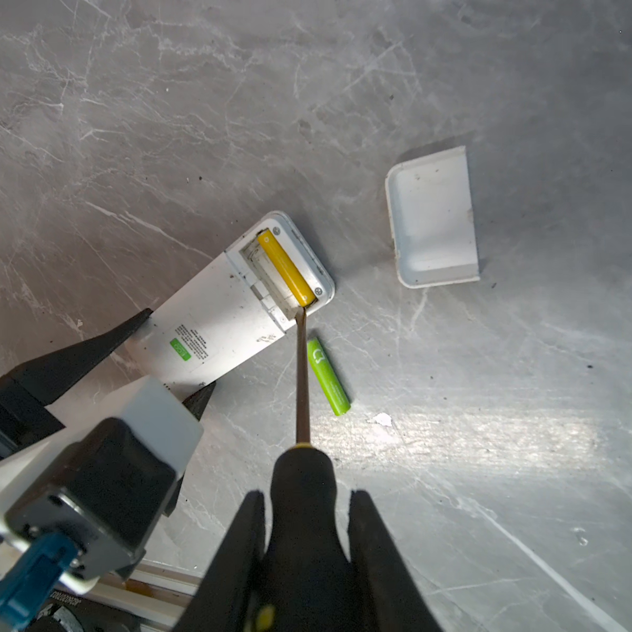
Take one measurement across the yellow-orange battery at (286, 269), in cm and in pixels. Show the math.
Actual span ≈ 4.3 cm
Opposite edges: (262, 232), (310, 304)
Span in pixels = √((310 - 262)² + (304 - 232)²) = 87 px
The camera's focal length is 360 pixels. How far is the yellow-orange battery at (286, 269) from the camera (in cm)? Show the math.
Distance from the camera = focal length × actual span / span in pixels = 360 × 4.3 / 87 = 17.8 cm
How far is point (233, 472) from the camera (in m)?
0.25
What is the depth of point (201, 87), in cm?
21.2
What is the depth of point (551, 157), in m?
0.15
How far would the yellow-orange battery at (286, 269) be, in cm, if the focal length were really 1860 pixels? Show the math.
Distance from the camera = focal length × actual span / span in pixels = 1860 × 4.3 / 87 = 91.9 cm
